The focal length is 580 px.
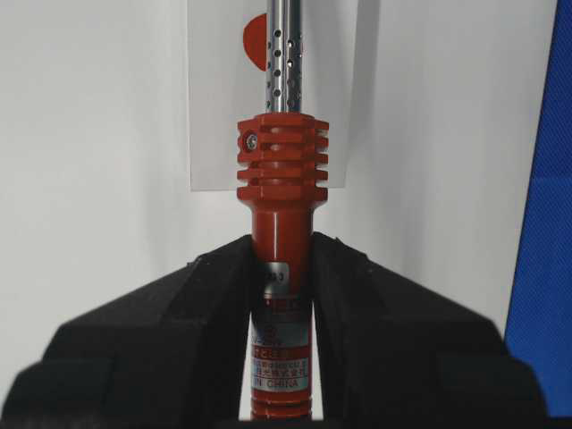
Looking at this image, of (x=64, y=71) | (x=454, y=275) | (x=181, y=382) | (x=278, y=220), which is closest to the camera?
(x=181, y=382)

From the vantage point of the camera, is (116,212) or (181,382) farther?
(116,212)

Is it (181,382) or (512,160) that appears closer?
(181,382)

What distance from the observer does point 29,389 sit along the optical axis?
6.9 centimetres

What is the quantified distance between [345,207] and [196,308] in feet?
0.52

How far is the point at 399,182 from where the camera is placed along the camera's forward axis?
243mm

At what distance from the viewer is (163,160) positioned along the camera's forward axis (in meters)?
0.23

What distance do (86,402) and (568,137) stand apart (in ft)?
0.78

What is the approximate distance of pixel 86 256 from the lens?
23.3 cm

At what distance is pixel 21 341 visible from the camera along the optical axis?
0.24m

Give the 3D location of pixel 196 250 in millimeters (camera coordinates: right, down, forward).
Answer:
(-36, 12, 240)

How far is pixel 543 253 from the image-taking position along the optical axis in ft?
0.87

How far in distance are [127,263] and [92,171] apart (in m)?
0.04

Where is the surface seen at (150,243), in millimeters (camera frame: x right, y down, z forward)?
(-53, 8, 235)

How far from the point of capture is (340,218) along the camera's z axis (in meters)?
0.24

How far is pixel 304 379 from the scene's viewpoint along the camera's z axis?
0.486 ft

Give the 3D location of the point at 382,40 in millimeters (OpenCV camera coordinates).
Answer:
(38, -70, 222)

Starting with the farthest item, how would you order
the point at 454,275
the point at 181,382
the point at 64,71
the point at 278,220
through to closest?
1. the point at 454,275
2. the point at 64,71
3. the point at 278,220
4. the point at 181,382

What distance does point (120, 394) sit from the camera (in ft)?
0.23

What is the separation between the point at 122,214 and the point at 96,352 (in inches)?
6.34

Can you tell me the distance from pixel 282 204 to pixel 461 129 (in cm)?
12.2

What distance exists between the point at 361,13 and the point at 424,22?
0.083 feet

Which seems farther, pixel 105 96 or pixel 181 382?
pixel 105 96
